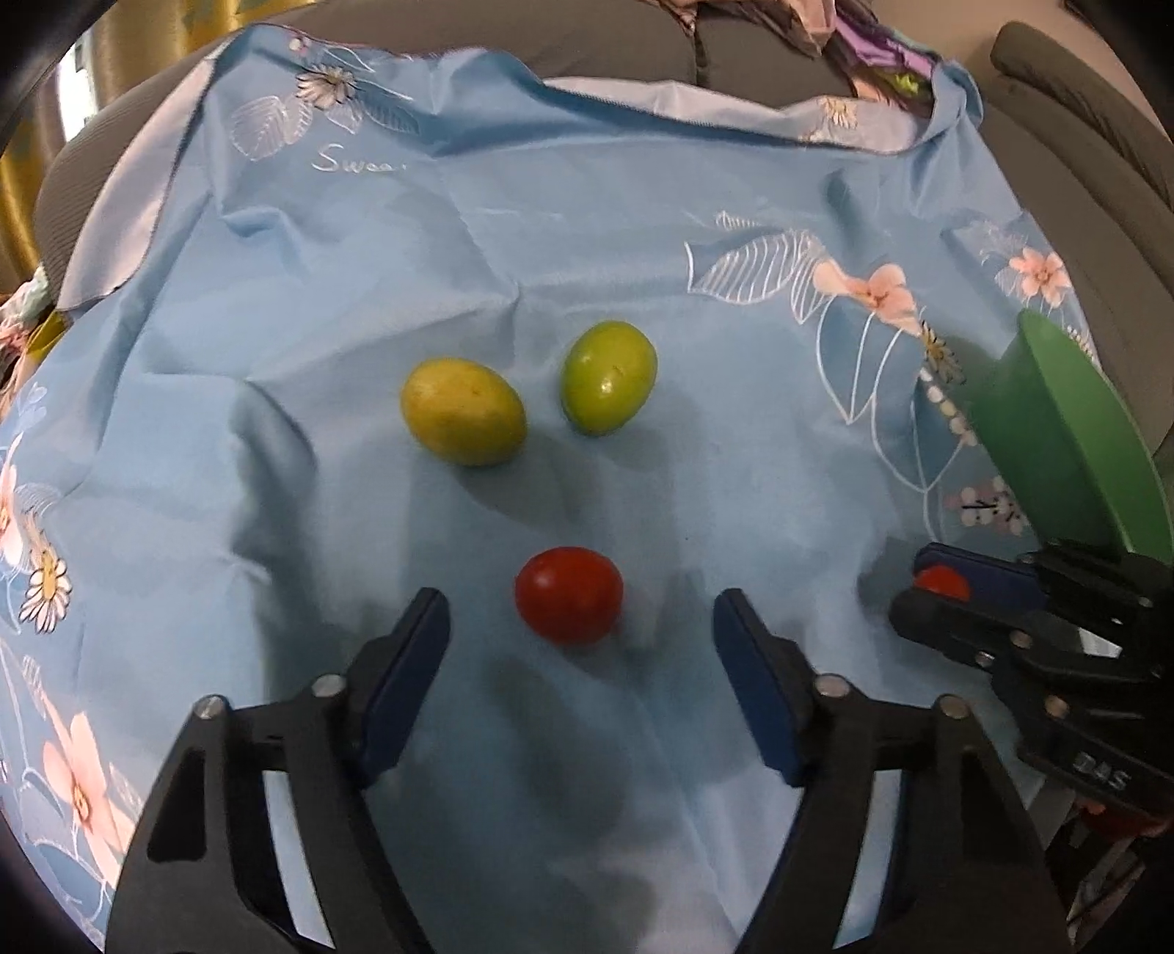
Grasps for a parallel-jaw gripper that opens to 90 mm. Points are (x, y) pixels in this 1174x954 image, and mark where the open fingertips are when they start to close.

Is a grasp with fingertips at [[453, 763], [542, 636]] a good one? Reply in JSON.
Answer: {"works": false, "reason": "finger_hits_object"}

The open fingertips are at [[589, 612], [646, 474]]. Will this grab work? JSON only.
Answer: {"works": false, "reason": "finger_hits_object"}

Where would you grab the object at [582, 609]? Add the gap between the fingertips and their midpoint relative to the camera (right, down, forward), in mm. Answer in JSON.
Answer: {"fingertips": [[483, 582], [652, 621]], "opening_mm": 52, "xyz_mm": [-6, 37, 130]}

